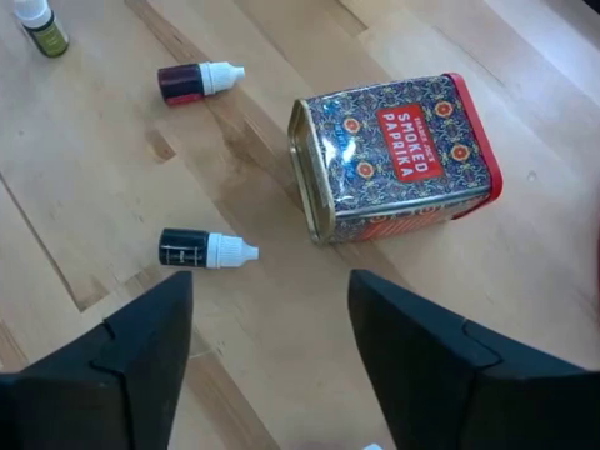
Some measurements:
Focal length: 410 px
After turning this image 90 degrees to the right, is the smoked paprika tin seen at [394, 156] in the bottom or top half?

Bottom

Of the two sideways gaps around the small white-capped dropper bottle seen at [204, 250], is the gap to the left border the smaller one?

Yes

